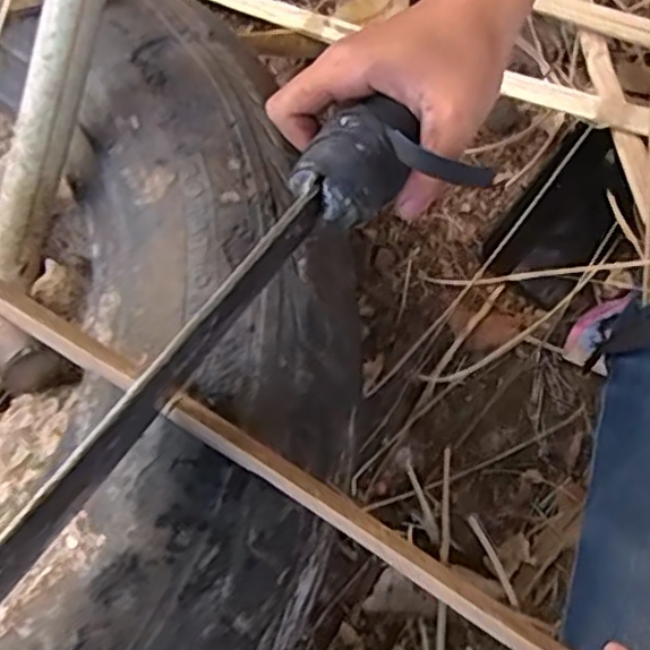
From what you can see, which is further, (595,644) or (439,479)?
(439,479)

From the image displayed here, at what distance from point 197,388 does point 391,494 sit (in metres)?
0.222

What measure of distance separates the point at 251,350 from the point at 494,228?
0.953 ft

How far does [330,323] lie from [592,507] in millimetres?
171

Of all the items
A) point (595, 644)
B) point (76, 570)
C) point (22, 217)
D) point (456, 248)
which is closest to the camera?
point (76, 570)

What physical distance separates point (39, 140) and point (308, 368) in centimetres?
17.1

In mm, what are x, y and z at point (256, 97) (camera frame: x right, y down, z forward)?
(-35, -119, 405)

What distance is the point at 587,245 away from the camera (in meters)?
0.849

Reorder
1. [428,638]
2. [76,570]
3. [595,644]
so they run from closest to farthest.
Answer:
[76,570] < [595,644] < [428,638]

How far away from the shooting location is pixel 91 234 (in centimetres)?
41.4

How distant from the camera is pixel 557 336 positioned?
0.537 m

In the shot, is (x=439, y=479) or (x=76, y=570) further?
(x=439, y=479)

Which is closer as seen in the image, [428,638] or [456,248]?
[428,638]

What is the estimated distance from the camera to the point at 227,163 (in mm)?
383

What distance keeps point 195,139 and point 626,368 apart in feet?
0.855

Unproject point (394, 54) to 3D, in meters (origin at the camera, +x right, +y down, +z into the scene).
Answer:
(0.032, -0.123, 0.346)

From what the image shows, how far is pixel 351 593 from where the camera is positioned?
1.669ft

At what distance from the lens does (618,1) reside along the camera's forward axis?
634 mm

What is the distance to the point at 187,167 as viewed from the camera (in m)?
0.382

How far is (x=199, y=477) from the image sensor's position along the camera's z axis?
1.098ft

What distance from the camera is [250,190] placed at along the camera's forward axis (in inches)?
14.88

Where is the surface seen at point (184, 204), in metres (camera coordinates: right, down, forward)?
(-0.066, -0.058, 0.377)

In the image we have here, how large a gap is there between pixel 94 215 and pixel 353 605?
28.5 centimetres
